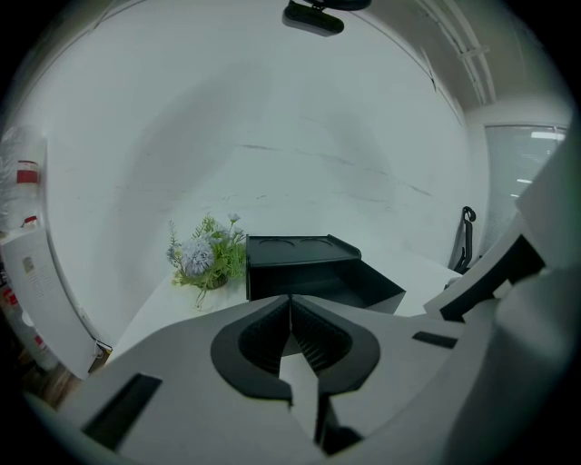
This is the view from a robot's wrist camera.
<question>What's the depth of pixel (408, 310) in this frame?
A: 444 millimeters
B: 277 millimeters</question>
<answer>B: 277 millimeters</answer>
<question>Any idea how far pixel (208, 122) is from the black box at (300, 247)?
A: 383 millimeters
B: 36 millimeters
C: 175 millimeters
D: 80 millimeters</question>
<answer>A: 383 millimeters</answer>
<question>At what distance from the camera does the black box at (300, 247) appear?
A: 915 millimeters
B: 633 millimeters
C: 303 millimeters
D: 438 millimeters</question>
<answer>C: 303 millimeters</answer>
